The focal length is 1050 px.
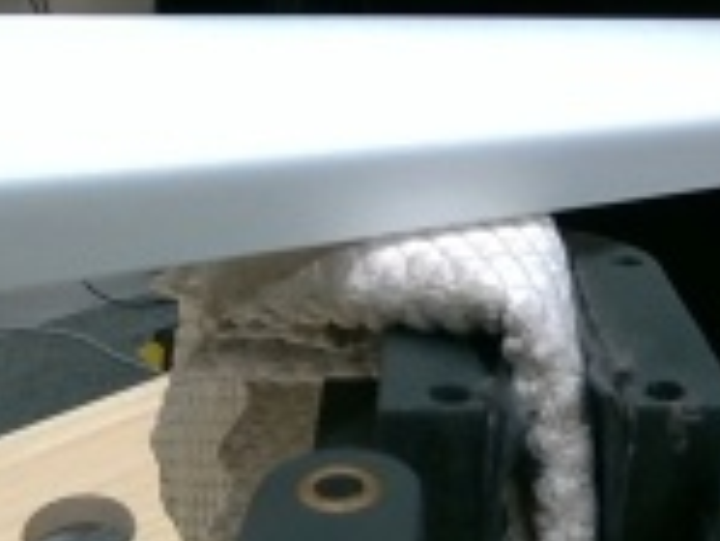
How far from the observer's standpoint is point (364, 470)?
0.241 feet

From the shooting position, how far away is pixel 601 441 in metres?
0.085

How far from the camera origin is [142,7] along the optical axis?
175.9 centimetres

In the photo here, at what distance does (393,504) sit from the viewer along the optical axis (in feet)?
0.229

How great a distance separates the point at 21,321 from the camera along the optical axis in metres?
1.848

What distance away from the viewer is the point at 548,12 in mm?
1292

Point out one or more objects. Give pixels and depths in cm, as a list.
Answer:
- white cloth (543, 369): 8.8 cm

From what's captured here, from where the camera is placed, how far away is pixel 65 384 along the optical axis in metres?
1.700

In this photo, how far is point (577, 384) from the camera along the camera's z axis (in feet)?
0.288
